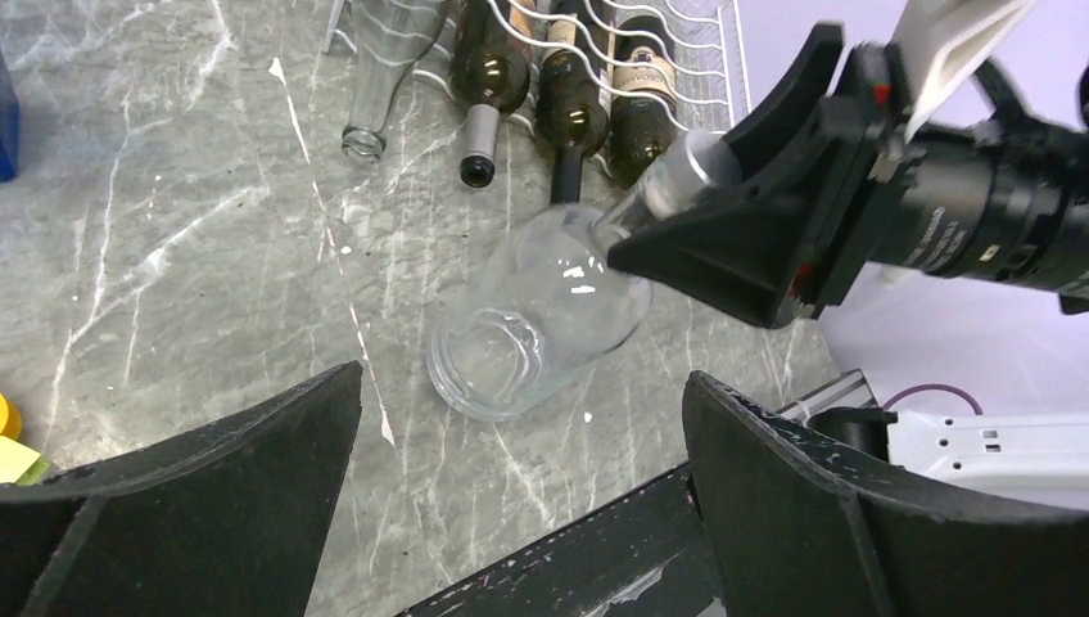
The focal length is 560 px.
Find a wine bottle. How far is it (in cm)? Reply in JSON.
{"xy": [573, 102], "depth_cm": 52.0}
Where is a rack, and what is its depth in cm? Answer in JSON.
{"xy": [709, 80], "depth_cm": 61.1}
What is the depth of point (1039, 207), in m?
0.190
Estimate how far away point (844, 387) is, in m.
0.723
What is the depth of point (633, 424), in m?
0.516
